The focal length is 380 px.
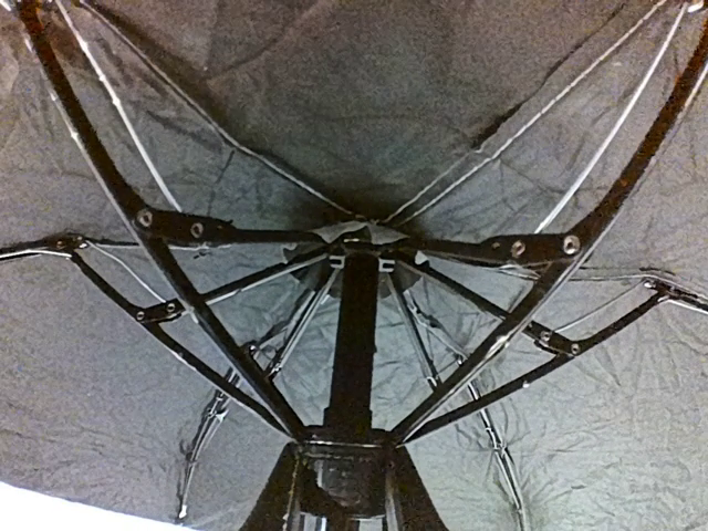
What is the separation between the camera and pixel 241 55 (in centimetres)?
15.5

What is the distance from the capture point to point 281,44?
6.05 inches

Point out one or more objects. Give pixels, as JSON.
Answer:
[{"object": "ribs", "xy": [199, 232]}, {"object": "runner", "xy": [343, 470]}]

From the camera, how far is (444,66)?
0.16m

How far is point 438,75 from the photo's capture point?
15.8 cm

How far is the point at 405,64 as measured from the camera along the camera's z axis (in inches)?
6.15

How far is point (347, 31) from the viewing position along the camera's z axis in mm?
150

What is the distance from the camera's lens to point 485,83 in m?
0.16

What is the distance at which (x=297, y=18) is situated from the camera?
149 mm
